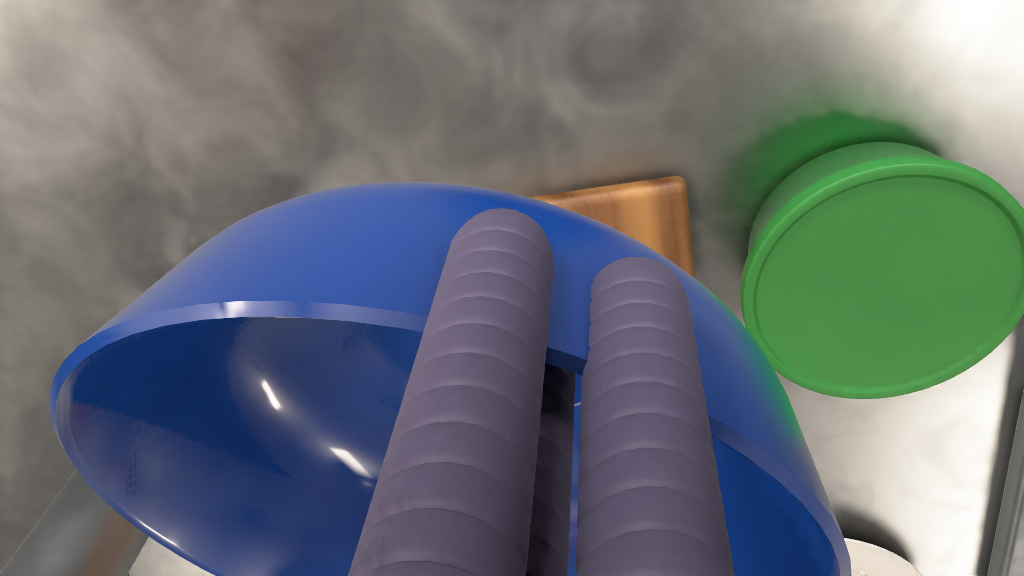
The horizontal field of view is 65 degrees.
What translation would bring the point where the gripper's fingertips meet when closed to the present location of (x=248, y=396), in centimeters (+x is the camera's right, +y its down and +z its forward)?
(-8.1, 3.0, 8.5)

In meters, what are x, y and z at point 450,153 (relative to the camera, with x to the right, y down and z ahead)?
(-0.032, -0.070, 0.423)

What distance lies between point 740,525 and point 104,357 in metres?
0.151

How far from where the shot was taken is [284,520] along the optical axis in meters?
0.238

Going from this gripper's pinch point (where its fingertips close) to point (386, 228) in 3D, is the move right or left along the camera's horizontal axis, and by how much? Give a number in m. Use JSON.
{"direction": "left", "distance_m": 0.028}

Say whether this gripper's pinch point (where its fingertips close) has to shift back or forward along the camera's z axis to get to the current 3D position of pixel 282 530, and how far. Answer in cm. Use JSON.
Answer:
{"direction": "forward", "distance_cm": 9.7}

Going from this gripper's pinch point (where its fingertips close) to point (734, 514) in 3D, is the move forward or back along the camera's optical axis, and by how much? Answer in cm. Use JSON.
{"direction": "forward", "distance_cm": 6.6}

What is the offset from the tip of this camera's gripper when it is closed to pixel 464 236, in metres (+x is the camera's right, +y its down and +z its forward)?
(-0.015, -0.008, -0.018)

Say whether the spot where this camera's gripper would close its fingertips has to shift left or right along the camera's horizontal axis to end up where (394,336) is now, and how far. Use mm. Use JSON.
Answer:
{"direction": "left", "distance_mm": 40}

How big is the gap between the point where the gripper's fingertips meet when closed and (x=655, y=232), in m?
0.291

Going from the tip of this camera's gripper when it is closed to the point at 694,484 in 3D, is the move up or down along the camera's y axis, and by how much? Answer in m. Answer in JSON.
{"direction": "down", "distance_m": 0.021}

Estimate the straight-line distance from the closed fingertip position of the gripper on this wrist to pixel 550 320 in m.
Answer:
0.022

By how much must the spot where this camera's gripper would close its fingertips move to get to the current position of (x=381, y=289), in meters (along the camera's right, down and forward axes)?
(-0.027, 0.000, -0.022)

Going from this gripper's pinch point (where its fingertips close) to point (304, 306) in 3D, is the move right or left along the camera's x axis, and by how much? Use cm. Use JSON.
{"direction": "left", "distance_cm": 3.8}

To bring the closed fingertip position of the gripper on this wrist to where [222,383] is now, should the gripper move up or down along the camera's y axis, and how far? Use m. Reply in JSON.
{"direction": "down", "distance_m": 0.025}

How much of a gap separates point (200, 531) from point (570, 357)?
0.498ft

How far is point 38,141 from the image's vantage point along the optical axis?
440 millimetres

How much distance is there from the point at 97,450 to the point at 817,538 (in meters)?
0.155

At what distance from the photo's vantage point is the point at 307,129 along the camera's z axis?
42.3 cm

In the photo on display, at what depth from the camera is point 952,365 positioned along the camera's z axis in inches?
16.13
